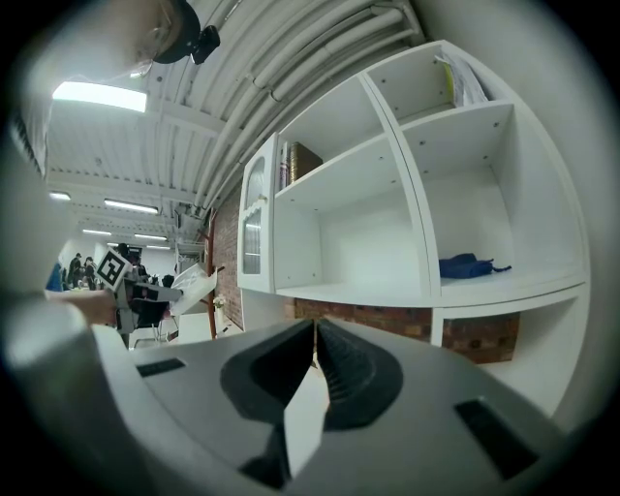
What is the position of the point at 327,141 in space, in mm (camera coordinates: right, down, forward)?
(67, -474, 575)

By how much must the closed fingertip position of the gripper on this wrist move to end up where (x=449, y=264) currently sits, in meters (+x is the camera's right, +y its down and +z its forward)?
(0.310, -0.013, 0.149)

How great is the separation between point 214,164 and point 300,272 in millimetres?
1717

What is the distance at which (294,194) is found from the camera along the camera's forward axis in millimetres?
464

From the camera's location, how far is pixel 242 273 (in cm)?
59.1

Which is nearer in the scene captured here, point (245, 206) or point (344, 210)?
point (344, 210)

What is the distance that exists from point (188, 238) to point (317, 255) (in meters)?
4.611

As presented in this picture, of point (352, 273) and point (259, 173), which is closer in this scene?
point (352, 273)

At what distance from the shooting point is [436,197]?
348 millimetres

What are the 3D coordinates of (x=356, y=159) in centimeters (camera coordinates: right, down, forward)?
(10.2, -20.8, 31.0)

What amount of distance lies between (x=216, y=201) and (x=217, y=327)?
217.1 centimetres

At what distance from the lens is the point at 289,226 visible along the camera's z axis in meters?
0.518

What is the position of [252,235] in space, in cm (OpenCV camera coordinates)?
(-24.3, -4.4, 55.8)

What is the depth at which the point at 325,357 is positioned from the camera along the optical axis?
3.55 inches

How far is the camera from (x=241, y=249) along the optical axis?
61.3cm

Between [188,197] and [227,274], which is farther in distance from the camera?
[188,197]

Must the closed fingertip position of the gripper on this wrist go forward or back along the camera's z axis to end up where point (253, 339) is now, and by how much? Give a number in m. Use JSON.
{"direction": "back", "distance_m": 0.037}

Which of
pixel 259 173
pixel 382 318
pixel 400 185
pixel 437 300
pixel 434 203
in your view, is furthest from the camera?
pixel 259 173

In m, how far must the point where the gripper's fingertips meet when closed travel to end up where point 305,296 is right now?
0.258

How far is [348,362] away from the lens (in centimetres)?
6.8

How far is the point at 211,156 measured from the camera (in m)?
1.242

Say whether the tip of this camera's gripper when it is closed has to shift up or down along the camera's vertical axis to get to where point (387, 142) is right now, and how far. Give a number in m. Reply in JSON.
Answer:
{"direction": "up", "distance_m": 0.273}

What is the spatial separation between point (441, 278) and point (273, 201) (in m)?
0.524

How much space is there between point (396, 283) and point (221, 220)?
260.7 centimetres

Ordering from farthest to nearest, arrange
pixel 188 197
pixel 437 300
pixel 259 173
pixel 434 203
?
1. pixel 188 197
2. pixel 259 173
3. pixel 434 203
4. pixel 437 300

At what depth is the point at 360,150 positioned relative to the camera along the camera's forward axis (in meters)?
0.281

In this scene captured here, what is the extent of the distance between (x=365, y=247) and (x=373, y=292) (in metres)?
0.232
